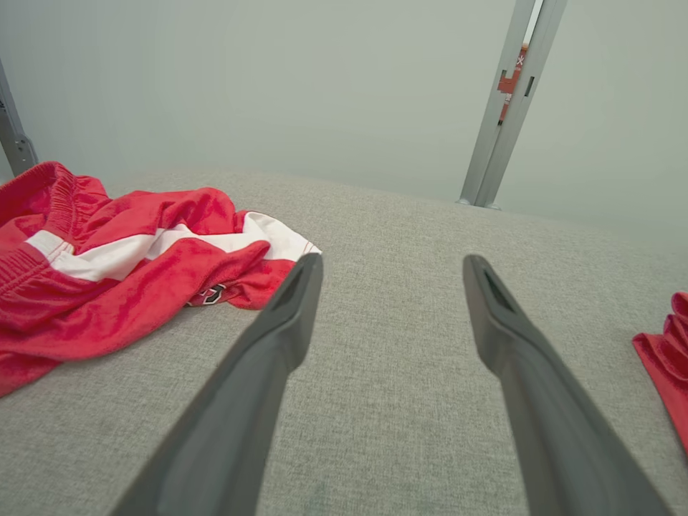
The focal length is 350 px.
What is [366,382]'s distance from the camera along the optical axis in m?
0.206

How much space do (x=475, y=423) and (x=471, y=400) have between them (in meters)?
0.014

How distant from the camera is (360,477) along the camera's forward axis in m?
0.169

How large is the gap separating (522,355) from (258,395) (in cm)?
5.3

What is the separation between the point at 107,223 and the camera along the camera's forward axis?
0.818 feet

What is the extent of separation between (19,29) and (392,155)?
2.483 feet

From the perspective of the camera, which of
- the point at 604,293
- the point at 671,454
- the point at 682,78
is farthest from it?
the point at 682,78

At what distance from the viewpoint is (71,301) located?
0.212 metres

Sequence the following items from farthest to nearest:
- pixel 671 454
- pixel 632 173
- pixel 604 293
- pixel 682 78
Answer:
pixel 632 173 > pixel 682 78 > pixel 604 293 > pixel 671 454

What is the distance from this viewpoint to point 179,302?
228 mm

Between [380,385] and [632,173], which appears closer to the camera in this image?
[380,385]

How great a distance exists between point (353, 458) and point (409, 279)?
0.463ft

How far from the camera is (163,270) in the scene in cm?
24.3

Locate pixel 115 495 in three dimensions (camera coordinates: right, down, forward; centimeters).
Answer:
(-10.0, 10.5, 16.1)

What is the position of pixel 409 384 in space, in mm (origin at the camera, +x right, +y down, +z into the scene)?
(39, 75, 206)

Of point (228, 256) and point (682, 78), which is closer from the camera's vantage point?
point (228, 256)

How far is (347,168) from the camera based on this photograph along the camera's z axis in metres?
0.737

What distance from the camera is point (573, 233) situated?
0.389 m

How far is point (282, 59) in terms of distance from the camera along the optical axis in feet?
2.093

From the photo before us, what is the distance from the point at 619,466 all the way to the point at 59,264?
26.2cm

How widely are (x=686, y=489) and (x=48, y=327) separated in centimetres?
35.8

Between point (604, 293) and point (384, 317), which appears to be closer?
point (384, 317)

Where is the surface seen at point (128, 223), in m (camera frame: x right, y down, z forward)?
(-0.147, -0.024, 0.252)
